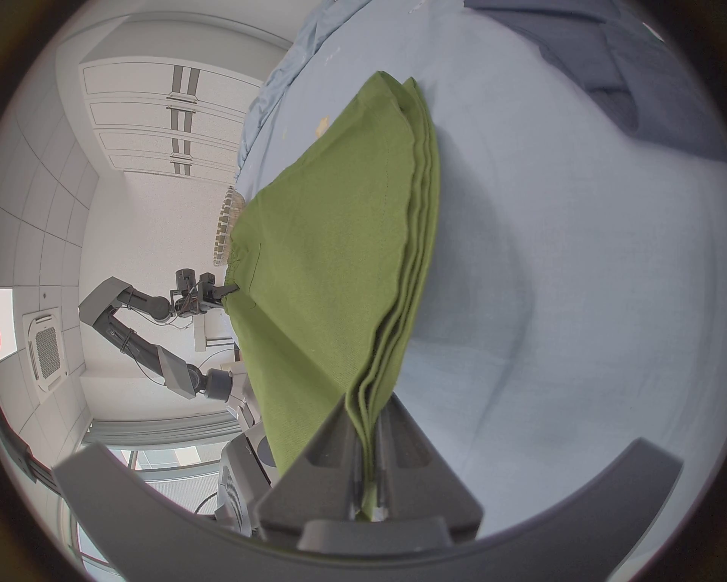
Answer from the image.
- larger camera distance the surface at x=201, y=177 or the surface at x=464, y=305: The surface at x=201, y=177.
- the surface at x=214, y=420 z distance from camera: 228.5 cm.
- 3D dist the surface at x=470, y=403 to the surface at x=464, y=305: 5.4 cm.
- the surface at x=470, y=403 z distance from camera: 8.9 cm.
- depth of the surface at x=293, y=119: 32.8 cm.
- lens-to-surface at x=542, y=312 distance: 6.9 cm.
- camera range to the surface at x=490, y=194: 8.5 cm.
